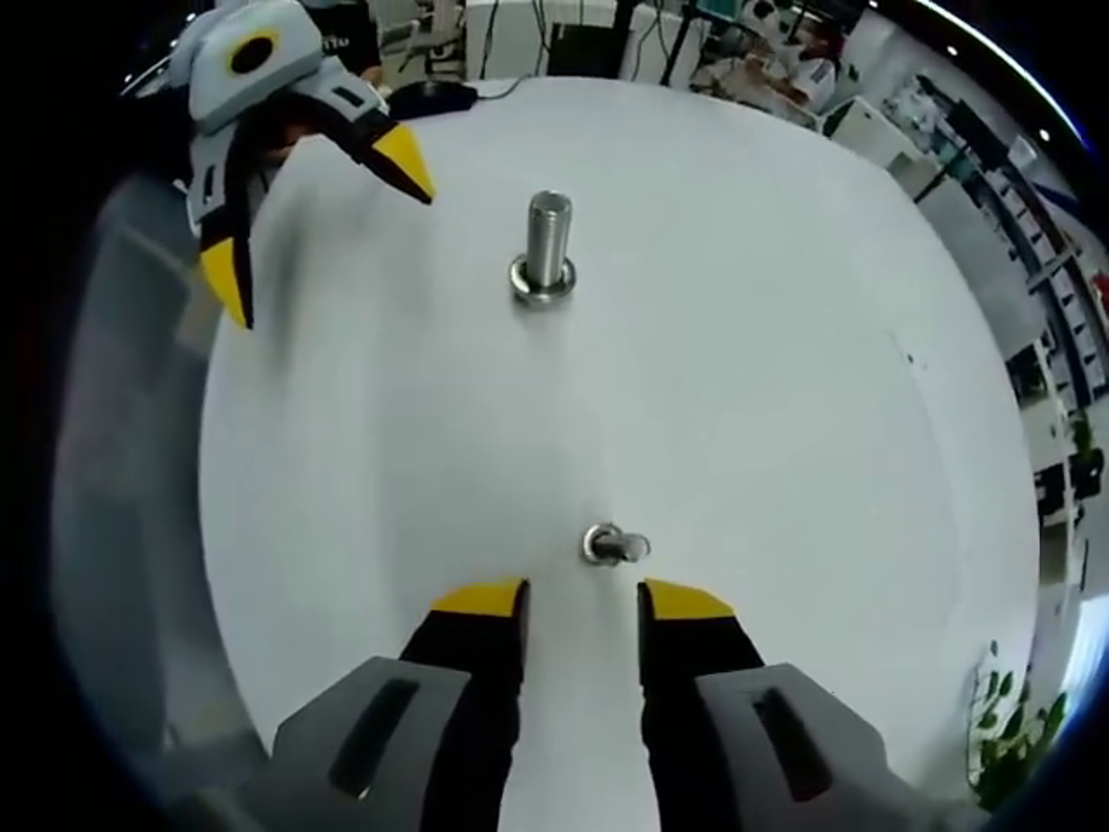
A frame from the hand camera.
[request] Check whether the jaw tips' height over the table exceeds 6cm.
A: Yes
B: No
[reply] B
